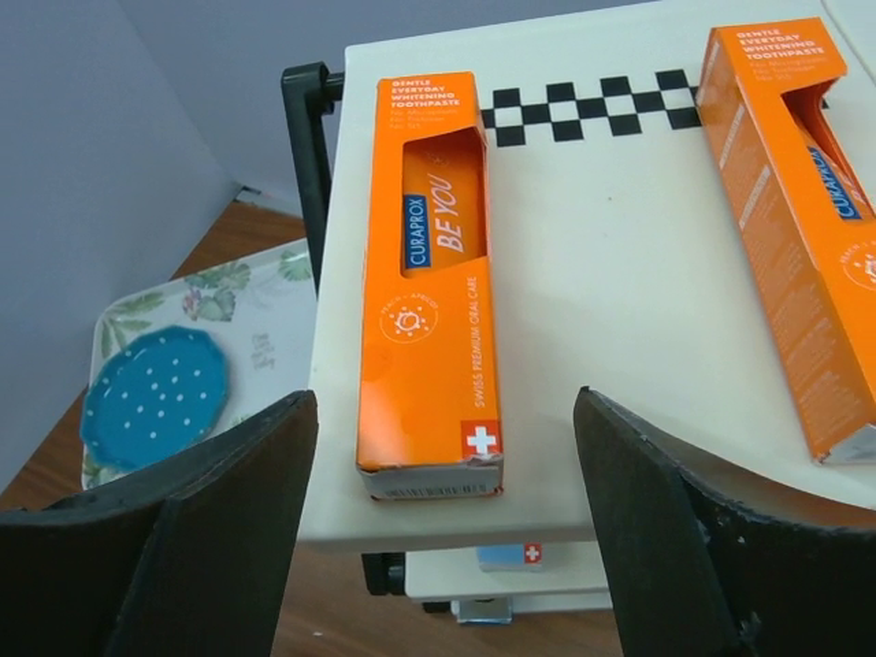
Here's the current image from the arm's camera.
the orange toothpaste carton at column 430, row 423_width ... 3.7 centimetres
